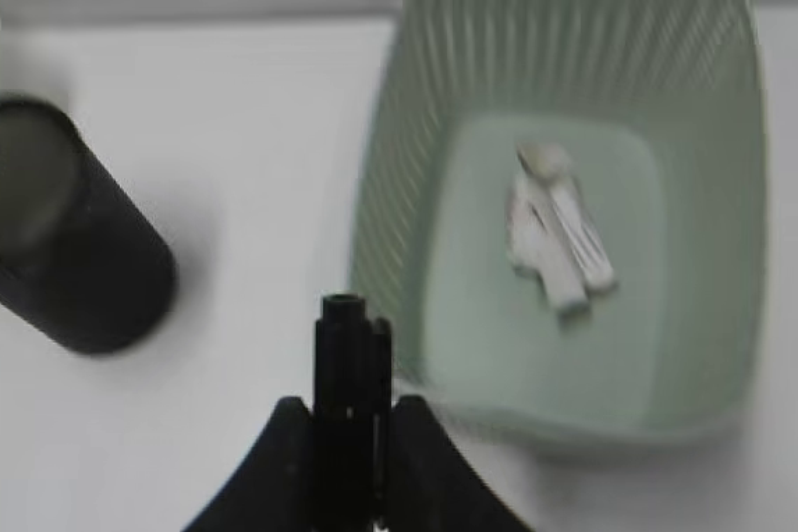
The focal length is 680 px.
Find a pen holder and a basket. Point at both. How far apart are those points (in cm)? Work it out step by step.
Pen holder: pixel (39, 224), depth ≈ 28.7 cm
Basket: pixel (692, 404), depth ≈ 27.4 cm
Gap in the image plane ≈ 27.6 cm
Depth gap = 28.7 − 27.4 = 1.3 cm
Distance = √(gap in the image plane² + depth gap²) = √(27.6² + 1.3²) = 27.6 cm
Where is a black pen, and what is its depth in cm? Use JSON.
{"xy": [346, 461], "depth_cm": 11.3}
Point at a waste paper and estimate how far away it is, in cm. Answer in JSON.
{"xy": [556, 241], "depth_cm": 31.2}
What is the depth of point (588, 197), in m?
0.338
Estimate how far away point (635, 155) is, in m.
0.341
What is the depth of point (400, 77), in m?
0.323
